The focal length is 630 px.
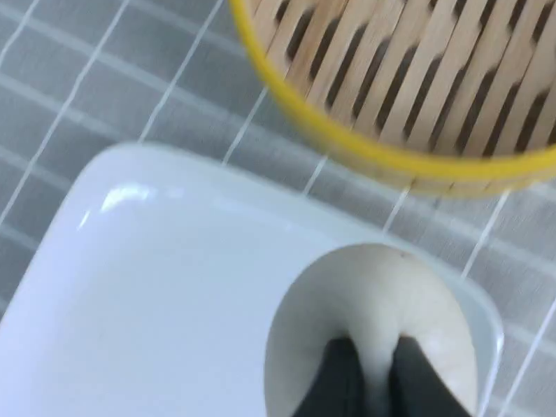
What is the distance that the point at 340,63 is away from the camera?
339 millimetres

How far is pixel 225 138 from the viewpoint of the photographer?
349mm

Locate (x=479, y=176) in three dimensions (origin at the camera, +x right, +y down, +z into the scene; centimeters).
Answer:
(8.7, -1.4, 26.8)

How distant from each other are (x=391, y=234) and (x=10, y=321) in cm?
20.6

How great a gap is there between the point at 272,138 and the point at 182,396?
0.473 ft

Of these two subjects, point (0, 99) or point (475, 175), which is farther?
point (0, 99)

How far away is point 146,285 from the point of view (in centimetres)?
34.6

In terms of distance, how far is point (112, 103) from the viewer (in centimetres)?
36.3

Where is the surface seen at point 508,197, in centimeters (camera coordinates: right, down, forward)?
(11.8, -0.6, 31.6)

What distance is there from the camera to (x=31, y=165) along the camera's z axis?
368 millimetres

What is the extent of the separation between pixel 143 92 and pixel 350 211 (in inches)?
5.25

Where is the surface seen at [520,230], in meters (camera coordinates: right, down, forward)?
(0.123, 0.011, 0.312)

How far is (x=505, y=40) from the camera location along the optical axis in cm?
31.3

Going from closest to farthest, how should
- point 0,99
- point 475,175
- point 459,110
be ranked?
point 475,175
point 459,110
point 0,99

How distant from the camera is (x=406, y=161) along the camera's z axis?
0.898 feet

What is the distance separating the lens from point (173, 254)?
0.34m

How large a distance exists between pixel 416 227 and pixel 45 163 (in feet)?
0.68

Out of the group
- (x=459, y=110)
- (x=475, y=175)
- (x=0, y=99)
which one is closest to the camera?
(x=475, y=175)

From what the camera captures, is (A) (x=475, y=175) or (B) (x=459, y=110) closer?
(A) (x=475, y=175)

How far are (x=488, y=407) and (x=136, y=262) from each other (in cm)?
19.7

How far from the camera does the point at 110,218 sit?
354 mm

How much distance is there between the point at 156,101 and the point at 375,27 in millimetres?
127

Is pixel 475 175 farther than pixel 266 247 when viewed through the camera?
No
